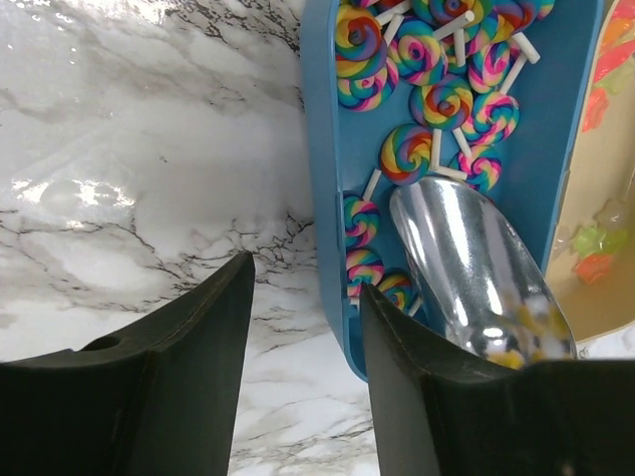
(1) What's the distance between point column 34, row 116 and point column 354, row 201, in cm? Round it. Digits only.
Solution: 13
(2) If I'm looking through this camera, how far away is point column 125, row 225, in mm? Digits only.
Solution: 162
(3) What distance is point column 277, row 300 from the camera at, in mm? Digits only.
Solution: 200
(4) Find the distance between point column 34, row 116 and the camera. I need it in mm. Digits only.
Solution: 138
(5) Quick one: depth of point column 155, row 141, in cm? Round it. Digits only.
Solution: 15
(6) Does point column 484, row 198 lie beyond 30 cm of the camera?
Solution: No.
